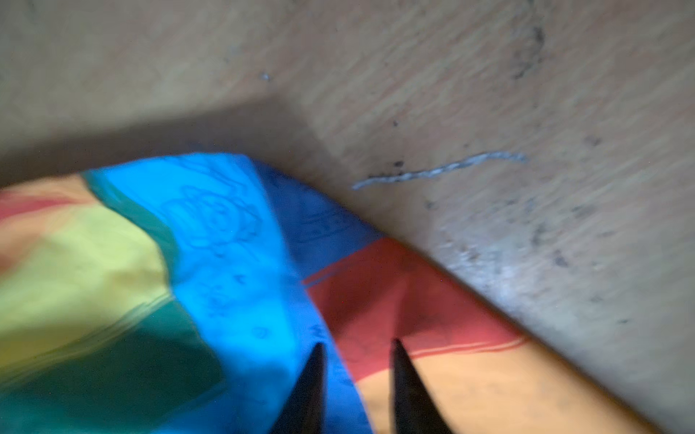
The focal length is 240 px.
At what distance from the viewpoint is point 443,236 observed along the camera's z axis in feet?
0.318

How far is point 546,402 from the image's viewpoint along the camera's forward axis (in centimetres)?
10.0

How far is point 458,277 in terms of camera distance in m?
0.100

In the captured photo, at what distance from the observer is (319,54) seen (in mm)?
90

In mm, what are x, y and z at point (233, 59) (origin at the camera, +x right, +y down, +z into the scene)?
(-45, -58, 96)

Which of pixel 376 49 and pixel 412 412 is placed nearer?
pixel 412 412

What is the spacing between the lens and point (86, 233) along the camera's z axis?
0.404ft

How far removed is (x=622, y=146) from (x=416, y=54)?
74mm

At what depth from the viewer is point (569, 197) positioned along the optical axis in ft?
0.283

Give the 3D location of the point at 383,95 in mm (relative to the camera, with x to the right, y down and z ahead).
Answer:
(13, -42, 89)

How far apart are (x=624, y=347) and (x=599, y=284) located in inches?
1.09

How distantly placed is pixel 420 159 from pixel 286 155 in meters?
0.053

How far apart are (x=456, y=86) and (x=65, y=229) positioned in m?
0.189

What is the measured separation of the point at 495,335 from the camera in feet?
0.323

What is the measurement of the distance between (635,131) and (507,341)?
82 millimetres

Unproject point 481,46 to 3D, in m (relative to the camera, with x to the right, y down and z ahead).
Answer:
(0.045, -0.053, 0.081)

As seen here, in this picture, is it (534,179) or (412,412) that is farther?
(534,179)

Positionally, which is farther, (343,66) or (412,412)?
(343,66)

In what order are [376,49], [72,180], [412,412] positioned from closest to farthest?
[412,412]
[376,49]
[72,180]

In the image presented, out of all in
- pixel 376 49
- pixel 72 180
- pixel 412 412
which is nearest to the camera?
pixel 412 412

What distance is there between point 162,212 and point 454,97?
0.130 m

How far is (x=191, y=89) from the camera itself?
10.1 centimetres

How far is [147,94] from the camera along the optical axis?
0.345 feet
